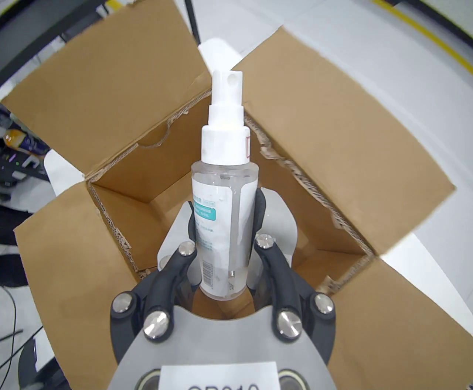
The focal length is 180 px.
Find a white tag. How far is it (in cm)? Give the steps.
Position in the image: (248, 375)
Endpoints: (160, 375), (277, 375)
Span in the image = 277 - 160 = 117 px
Real span: about 3.4 cm
Depth = focal length * real span / span in the image = 180 * 3.4 / 117 = 5.2 cm
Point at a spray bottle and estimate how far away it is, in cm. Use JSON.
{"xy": [224, 178], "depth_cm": 9.4}
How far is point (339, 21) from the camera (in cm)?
129.4
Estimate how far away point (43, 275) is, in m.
0.20
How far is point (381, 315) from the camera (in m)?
0.17
